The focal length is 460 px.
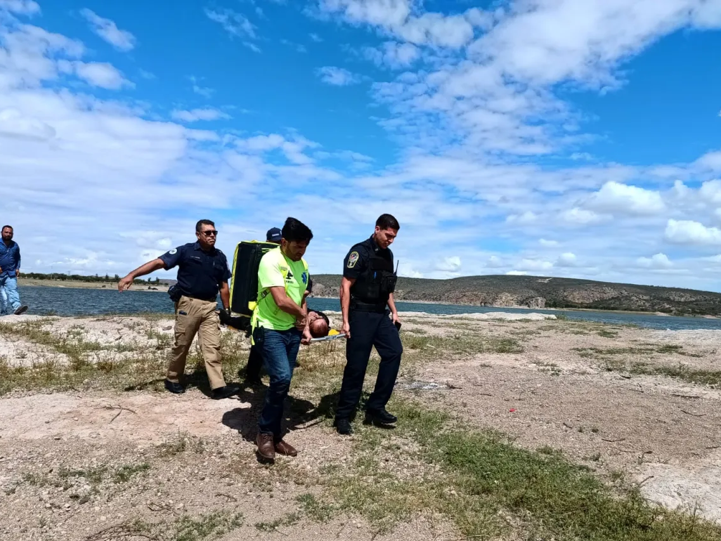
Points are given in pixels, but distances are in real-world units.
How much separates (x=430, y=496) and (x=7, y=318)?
14.6m

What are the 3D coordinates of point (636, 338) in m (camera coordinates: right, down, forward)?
(11.20, 2.76, 18.40)

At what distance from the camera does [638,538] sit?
10.9 feet

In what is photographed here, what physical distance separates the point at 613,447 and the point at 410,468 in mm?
2566

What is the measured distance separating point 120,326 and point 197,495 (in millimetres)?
10957

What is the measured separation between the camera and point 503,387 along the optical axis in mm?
8398

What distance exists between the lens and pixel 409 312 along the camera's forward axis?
107 ft

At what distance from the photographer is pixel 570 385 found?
8636 mm

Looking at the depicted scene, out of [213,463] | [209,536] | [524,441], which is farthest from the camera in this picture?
[524,441]

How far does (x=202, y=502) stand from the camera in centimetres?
385

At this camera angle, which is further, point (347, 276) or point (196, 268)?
point (196, 268)

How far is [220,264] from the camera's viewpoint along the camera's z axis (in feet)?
22.5

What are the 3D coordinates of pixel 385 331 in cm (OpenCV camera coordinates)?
(32, 77, 573)

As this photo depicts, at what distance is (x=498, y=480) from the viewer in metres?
4.29

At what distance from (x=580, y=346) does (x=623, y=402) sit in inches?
334

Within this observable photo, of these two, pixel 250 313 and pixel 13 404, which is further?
pixel 250 313

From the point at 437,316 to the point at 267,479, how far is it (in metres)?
25.4

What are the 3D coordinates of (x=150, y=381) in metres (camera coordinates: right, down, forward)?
(-3.33, 1.77, 7.31)

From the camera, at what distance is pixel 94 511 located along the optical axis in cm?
369

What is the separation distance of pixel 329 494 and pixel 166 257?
410cm

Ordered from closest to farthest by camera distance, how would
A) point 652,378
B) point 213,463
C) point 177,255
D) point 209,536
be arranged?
point 209,536 < point 213,463 < point 177,255 < point 652,378

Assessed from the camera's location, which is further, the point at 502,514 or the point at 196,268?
the point at 196,268

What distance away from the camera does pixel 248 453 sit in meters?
4.87
